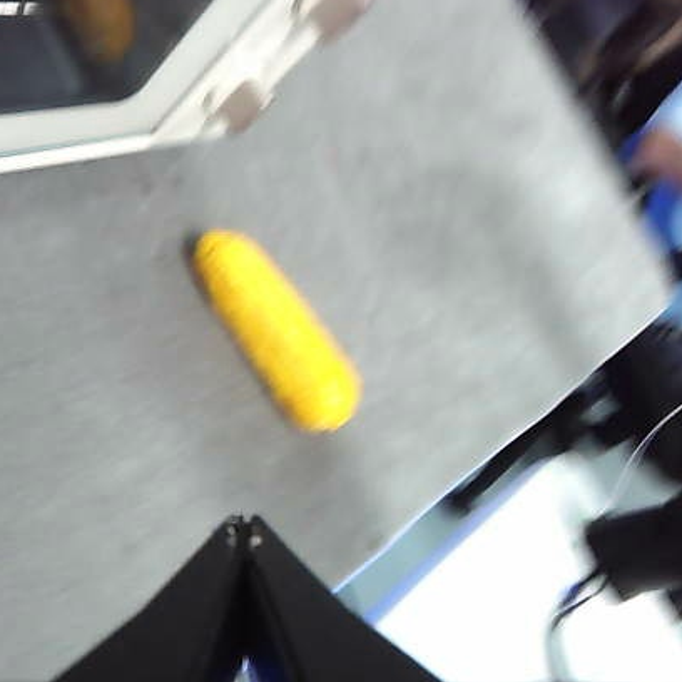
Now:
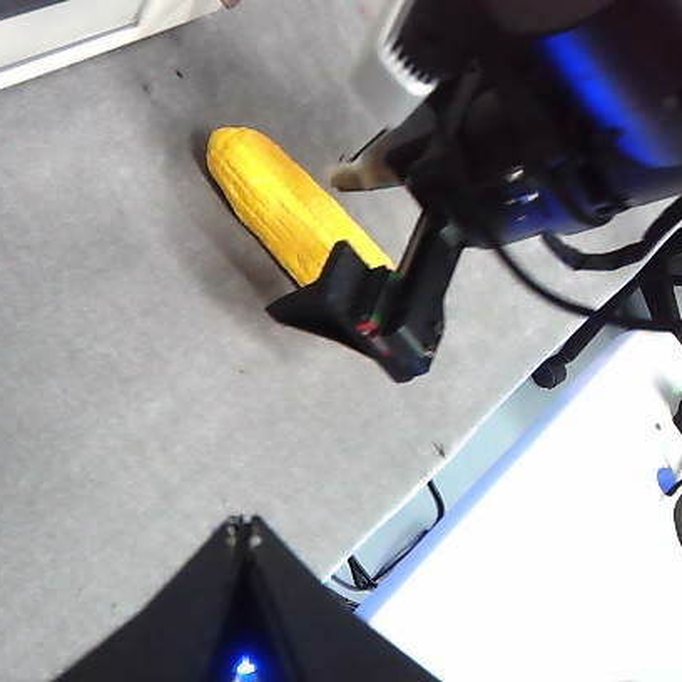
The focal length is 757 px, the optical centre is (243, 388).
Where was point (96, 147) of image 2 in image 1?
[98, 231]
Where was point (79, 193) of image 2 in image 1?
[79, 267]
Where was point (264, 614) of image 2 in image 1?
on the gripper
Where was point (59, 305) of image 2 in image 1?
[49, 361]
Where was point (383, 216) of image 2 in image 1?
[338, 329]
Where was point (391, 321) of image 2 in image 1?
moved
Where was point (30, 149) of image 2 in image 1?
[41, 223]
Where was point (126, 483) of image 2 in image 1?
[90, 534]
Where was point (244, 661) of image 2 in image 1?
moved
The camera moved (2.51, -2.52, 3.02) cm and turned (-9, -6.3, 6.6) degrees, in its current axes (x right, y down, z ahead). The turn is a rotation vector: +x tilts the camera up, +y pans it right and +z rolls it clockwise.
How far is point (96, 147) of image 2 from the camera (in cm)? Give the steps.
Same point in image 1: (98, 231)
Lens distortion: small
Corrected for the turn = (98, 231) rotated by (9, 6.3, -6.6) degrees = (154, 119)
Shift in x = 154 − 96 = 58 px
Pixels from centre = 154 − 243 = -89 px
Depth = (focal length × move right − pixels from centre × move ahead) ÷ shift = (757 × 2.51 − (-89) × 3.02) ÷ 58 = (1900.07 − (-268.78)) ÷ 58 = 2168.85 ÷ 58 = 37.4 cm
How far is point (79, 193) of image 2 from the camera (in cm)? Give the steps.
Same point in image 1: (79, 267)
Lens distortion: small
Corrected for the turn = (79, 267) rotated by (9, 6.3, -6.6) degrees = (140, 160)
Shift in x = 140 − 79 = 61 px
Pixels from centre = 140 − 243 = -103 px
Depth = (focal length × move right − pixels from centre × move ahead) ÷ shift = (757 × 2.51 − (-103) × 3.02) ÷ 61 = (1900.07 − (-311.06)) ÷ 61 = 2211.13 ÷ 61 = 36.2 cm
